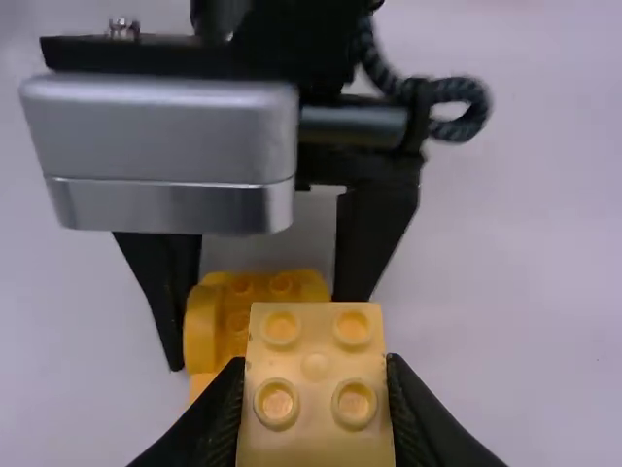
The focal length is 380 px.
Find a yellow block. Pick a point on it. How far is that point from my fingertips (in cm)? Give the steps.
Where the fingertips would meet: at (314, 377), depth ≈ 9.5 cm
Yellow block: at (316, 398), depth ≈ 8.2 cm
Forward = object depth − fingertip depth = 8.2 − 9.5 = -1.3 cm
Right of the fingertips ≈ 0.0 cm
Down from the fingertips ≈ 0.0 cm
Straight-line distance = √(forward² + right² + down²) = √((-1.3)² + 0.0² + 0.0²) = 1.3 cm
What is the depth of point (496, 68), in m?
0.291
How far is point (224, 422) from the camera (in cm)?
7.3
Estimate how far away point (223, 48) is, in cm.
8.6
